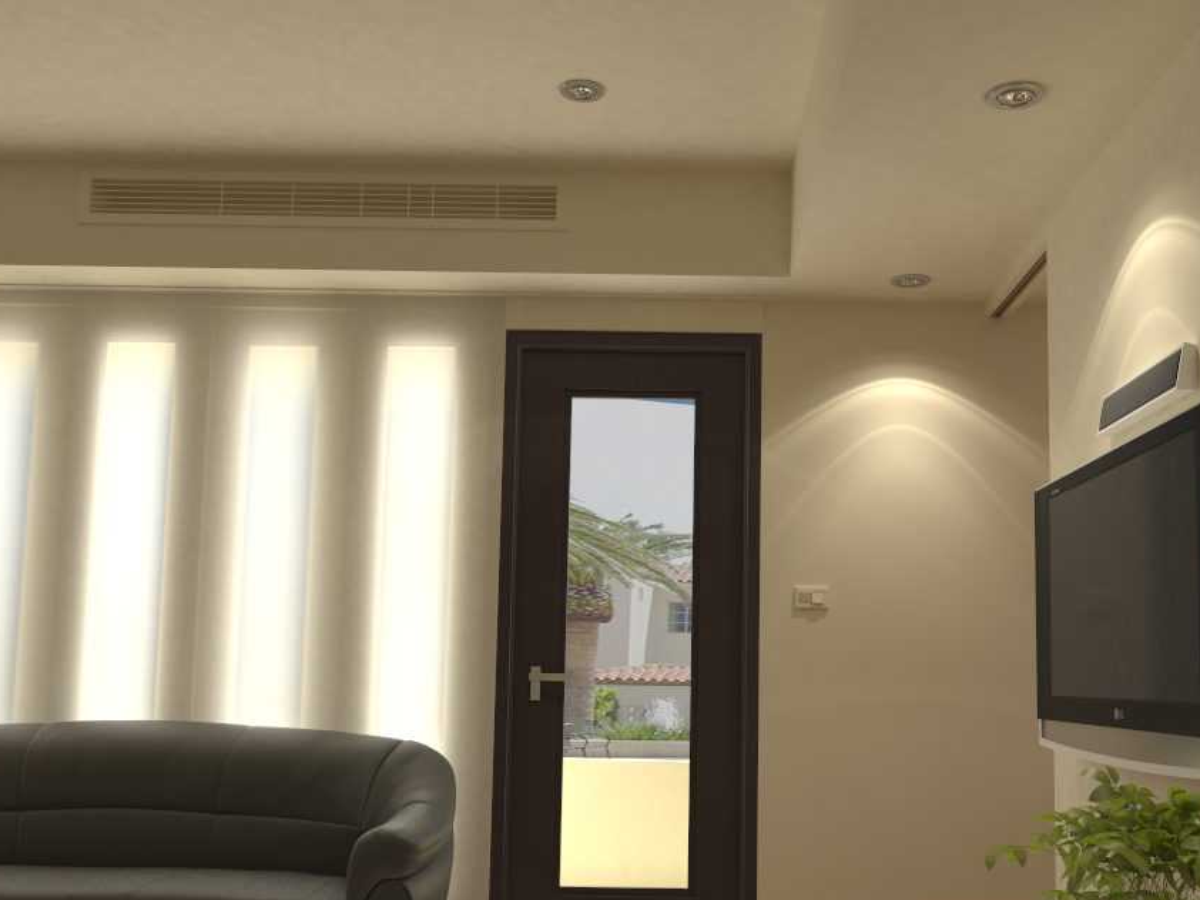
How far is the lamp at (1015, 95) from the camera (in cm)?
322.9
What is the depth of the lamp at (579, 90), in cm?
410.5
